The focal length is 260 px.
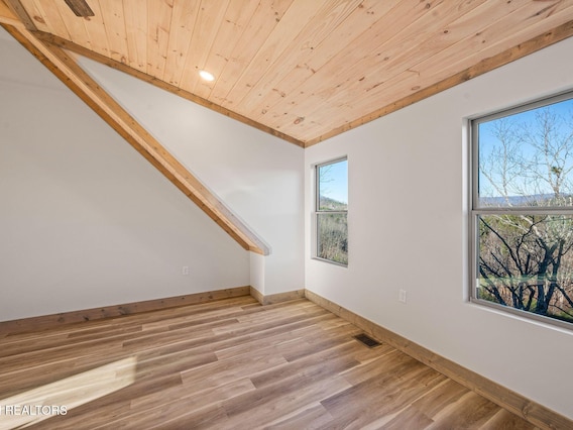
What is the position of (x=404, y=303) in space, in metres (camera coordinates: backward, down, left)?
(-2.32, 0.81, -1.09)

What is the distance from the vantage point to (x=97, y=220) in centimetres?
324

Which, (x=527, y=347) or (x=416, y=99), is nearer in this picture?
(x=527, y=347)

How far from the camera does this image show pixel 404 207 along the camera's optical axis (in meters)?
2.30

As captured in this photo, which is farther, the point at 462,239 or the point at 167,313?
the point at 167,313

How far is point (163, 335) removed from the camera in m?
2.74

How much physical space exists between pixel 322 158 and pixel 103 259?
9.90 feet

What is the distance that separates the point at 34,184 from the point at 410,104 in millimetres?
3981

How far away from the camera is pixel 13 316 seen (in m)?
2.88

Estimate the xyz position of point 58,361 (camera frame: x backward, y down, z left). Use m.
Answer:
(-2.31, 1.26, 1.95)

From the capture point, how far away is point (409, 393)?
1783 mm

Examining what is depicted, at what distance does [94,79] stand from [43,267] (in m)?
2.13

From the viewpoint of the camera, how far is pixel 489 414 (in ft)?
5.17

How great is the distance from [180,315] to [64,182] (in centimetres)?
205

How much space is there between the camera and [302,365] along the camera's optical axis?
2139 millimetres

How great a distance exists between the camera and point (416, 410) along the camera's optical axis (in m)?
1.63

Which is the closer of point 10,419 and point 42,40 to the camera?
point 10,419

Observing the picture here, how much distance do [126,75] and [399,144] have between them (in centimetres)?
271

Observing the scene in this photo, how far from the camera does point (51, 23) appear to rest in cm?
212

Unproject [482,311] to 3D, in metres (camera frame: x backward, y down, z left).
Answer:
(-1.76, 0.68, -1.40)

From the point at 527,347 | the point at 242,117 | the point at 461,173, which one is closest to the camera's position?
the point at 527,347

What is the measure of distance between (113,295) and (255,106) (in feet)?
9.44

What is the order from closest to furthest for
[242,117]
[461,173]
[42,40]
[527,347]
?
[527,347] < [461,173] < [42,40] < [242,117]
